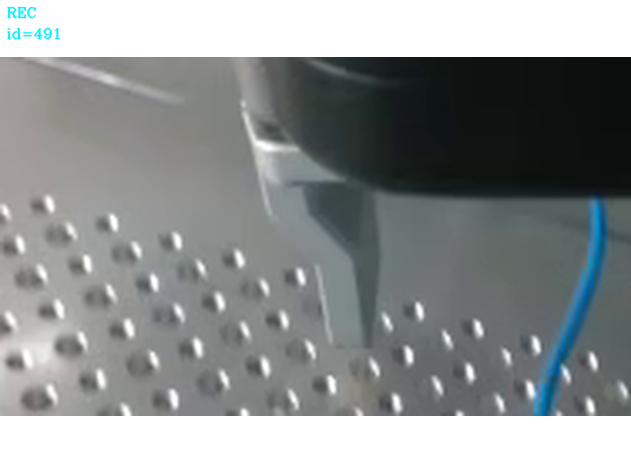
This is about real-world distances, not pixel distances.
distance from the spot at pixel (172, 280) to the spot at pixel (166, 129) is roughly 73 millimeters
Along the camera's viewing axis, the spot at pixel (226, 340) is 309 millimeters out.
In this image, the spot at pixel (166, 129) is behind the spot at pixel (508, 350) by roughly 52 millimeters.
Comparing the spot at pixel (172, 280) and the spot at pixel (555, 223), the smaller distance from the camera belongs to the spot at pixel (172, 280).
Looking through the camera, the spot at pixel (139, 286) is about 321 millimeters away.
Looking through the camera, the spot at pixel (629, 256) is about 365 millimeters away.
